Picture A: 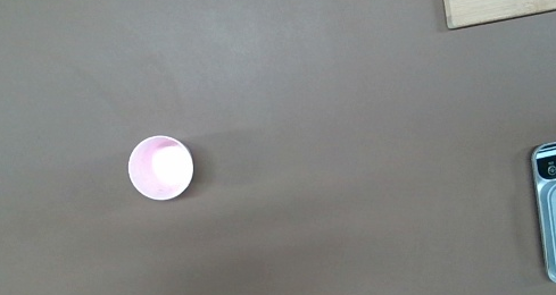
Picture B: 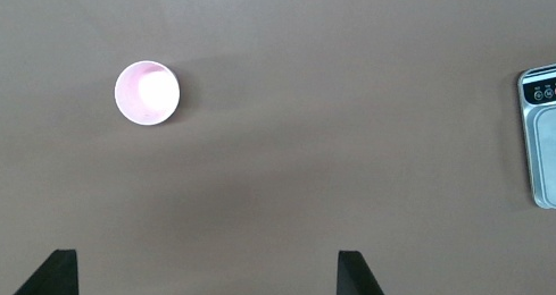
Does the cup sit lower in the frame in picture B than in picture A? no
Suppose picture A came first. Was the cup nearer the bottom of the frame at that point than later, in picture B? yes
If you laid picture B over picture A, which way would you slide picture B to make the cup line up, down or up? down
